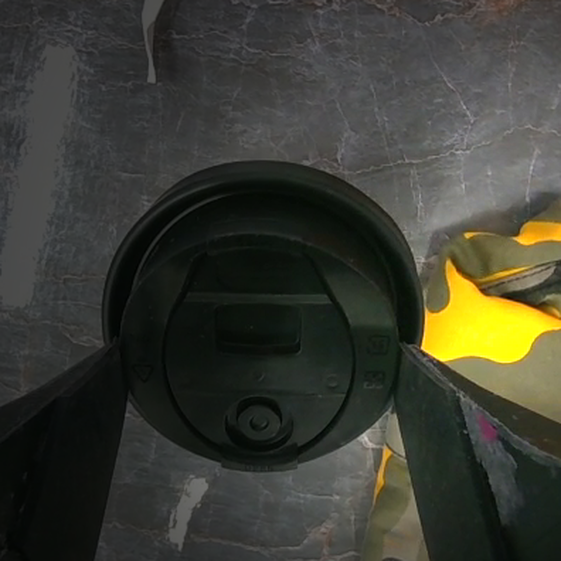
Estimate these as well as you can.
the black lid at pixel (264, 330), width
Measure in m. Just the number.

0.078

